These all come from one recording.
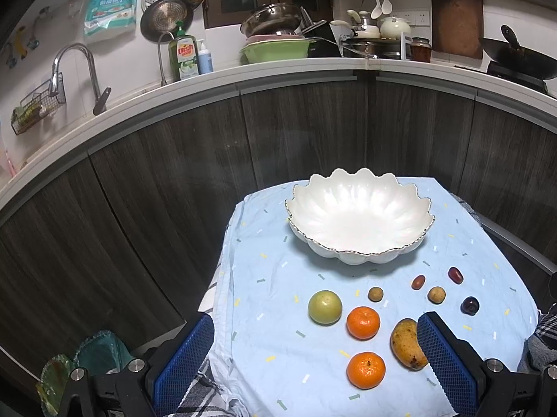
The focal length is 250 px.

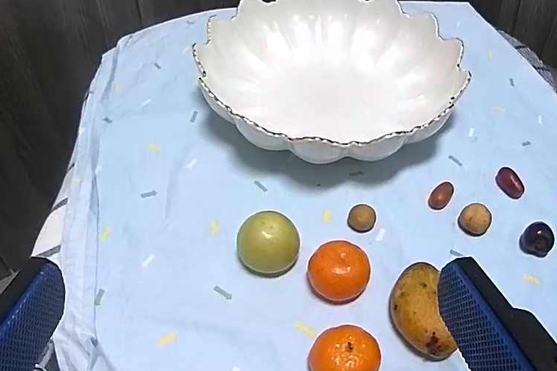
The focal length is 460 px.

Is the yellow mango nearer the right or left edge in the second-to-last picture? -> Right.
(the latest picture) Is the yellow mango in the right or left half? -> Right.
